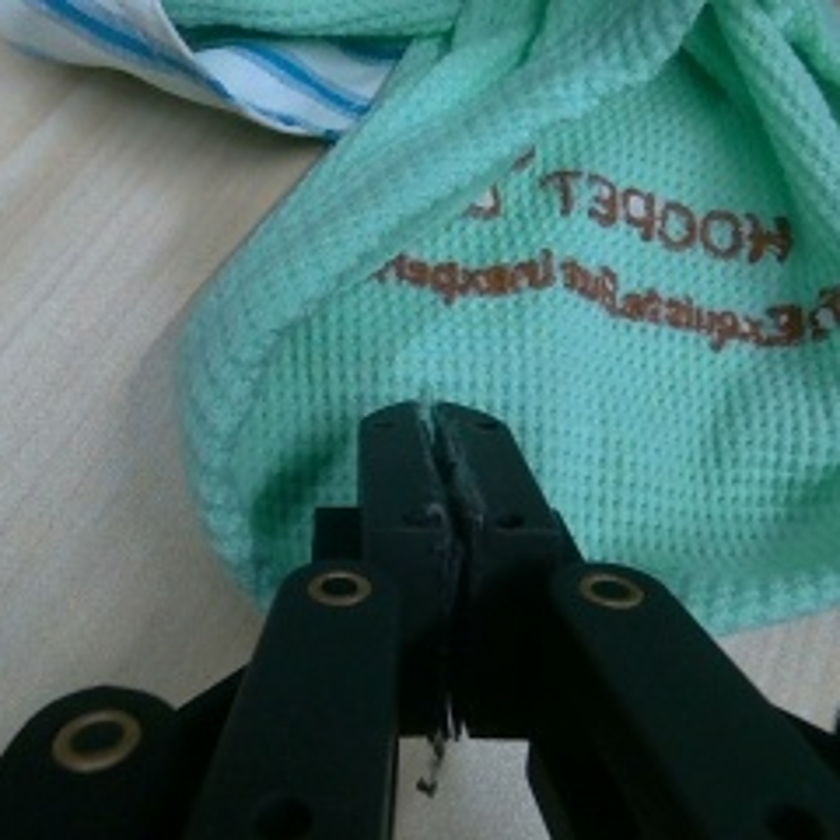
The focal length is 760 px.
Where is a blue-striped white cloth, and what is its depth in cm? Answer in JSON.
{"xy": [215, 54], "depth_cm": 12.5}
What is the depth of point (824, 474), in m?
0.12
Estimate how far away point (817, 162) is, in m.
0.13
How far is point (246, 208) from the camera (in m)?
0.12
